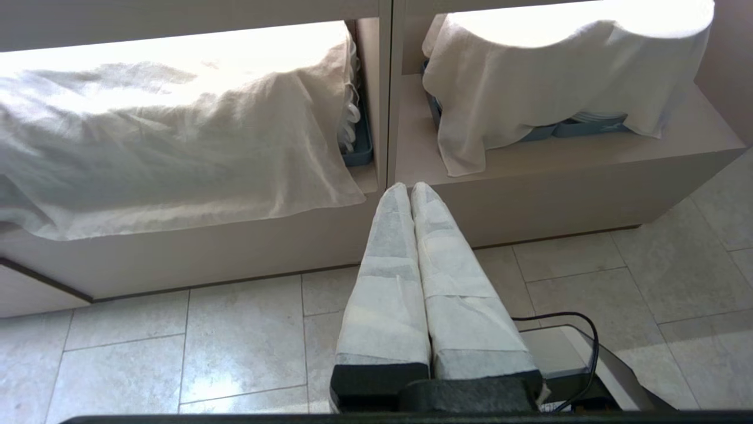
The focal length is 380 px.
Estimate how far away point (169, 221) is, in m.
0.779
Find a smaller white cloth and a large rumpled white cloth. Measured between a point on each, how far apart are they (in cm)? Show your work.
Smaller white cloth: pixel (529, 76), depth ≈ 71.9 cm
Large rumpled white cloth: pixel (170, 147), depth ≈ 72.2 cm
Difference across the image ≈ 69.0 cm
Depth difference = 72.2 − 71.9 = 0.3 cm
Distance = √(difference across the image² + depth difference²) = √(69.0² + 0.3²) = 69.0 cm
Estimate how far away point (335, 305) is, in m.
1.112
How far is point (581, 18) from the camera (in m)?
0.696
